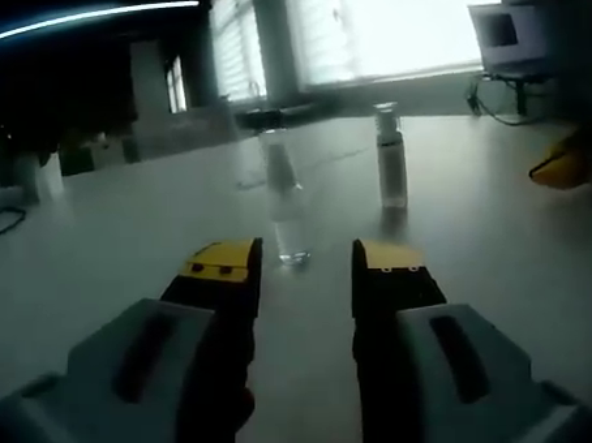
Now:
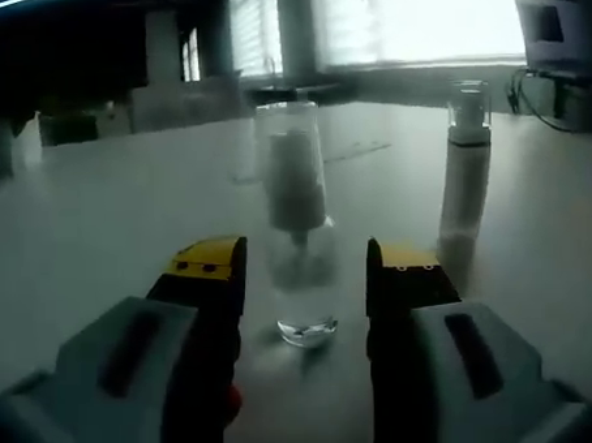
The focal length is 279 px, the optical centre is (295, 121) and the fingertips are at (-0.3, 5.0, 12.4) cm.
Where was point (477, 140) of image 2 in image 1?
[390, 141]
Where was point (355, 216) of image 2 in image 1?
[338, 216]
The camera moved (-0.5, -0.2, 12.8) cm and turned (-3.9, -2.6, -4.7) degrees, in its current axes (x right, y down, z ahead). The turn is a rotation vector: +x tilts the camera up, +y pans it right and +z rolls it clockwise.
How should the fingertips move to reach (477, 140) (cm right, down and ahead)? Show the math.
Same point in image 1: (390, 141)
Lens distortion: too large to triangulate
Estimated depth ≈ 15.6 cm
Right of the camera ≈ 12.1 cm
Down from the camera ≈ 1.2 cm
From the fingertips = (right, down, depth) - fingertips = (12.1, 1.2, 15.6) - (-0.3, 5.0, 12.4) = (12.4, -3.8, 3.2) cm
Between the fingers? no
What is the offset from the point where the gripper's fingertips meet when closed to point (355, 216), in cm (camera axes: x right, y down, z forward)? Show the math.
Same point in image 1: (338, 216)
Lens distortion: too large to triangulate
Estimated depth ≈ 24.7 cm
Right of the camera ≈ 5.7 cm
Down from the camera ≈ 9.0 cm
From the fingertips = (right, down, depth) - fingertips = (5.7, 9.0, 24.7) - (-0.3, 5.0, 12.4) = (6.0, 4.0, 12.3) cm
Between the fingers? no
